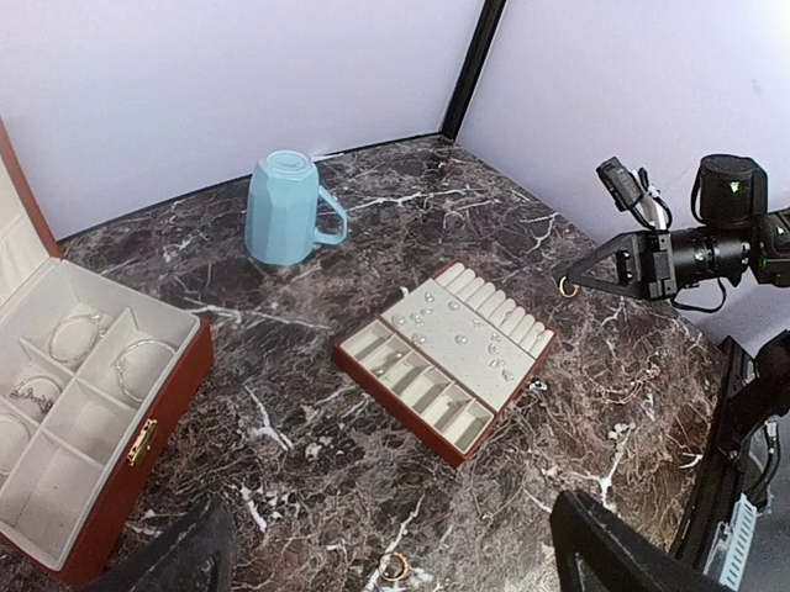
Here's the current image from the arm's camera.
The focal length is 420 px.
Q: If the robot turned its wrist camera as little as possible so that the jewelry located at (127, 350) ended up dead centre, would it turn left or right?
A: left
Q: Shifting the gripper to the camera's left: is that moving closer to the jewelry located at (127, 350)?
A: yes
